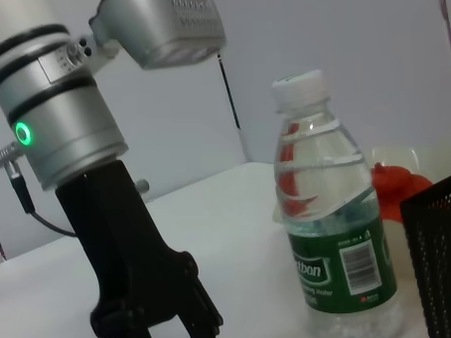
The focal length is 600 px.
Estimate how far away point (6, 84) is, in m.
0.343
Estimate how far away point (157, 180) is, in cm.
92.2
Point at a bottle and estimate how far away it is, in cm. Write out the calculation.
Location: (332, 228)
Edge pixels: (283, 223), (378, 201)
Apparent span = √((378 − 283)² + (223 − 201)²) = 98 px
True span ≈ 5.9 cm
Depth = focal length × true span ÷ apparent span = 600 × 5.9 ÷ 98 = 36.1 cm
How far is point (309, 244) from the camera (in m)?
0.382
